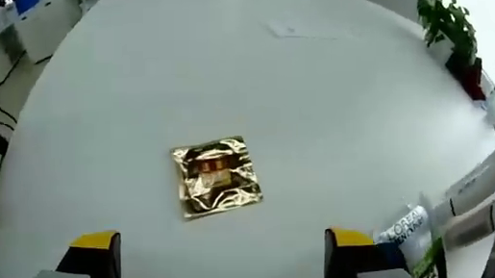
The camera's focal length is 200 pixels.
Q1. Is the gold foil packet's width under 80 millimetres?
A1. yes

